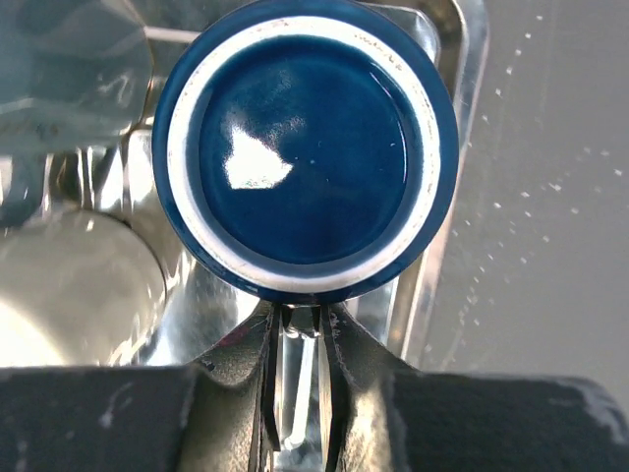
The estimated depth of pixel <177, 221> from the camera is 10.3cm.
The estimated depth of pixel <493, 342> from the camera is 23.7cm.
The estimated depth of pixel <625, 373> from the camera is 24.6cm.
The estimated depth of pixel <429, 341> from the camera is 23.5cm.
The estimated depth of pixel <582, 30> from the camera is 18.4cm.
